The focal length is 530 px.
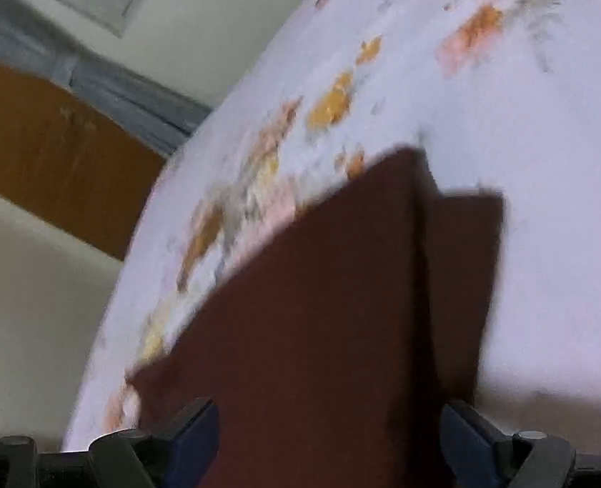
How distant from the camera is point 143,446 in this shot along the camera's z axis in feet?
0.307

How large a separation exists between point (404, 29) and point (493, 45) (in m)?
0.156

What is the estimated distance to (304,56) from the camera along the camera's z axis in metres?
0.687

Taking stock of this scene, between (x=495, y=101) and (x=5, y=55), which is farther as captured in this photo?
(x=5, y=55)

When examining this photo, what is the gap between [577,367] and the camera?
14.9 cm

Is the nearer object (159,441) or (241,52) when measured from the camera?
(159,441)

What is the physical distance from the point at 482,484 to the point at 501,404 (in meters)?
0.079

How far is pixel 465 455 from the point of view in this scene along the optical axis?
108mm

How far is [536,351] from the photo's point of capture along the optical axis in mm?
167

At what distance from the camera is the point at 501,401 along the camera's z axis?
169mm

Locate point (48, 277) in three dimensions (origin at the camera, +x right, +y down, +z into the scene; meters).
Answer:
(-1.311, 0.157, 2.566)

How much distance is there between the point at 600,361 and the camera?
0.143m

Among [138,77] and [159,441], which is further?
[138,77]

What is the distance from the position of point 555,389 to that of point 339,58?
45.7 cm

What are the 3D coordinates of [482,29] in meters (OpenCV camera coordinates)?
(0.112, -0.136, 0.303)

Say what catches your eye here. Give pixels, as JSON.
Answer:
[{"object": "garment", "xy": [330, 331]}]

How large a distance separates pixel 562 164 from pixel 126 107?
1.928m

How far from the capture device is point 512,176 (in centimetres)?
21.9
